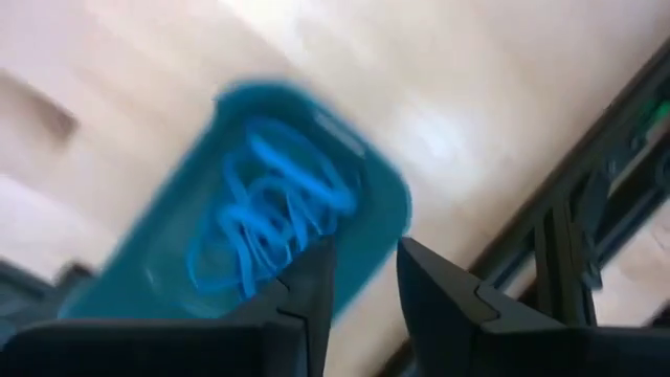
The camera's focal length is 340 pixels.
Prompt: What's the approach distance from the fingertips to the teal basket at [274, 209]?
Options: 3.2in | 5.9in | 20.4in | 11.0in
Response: 3.2in

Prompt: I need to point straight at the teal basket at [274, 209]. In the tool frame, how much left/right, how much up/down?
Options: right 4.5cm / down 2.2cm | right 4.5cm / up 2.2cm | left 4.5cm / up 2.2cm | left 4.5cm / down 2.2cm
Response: left 4.5cm / down 2.2cm

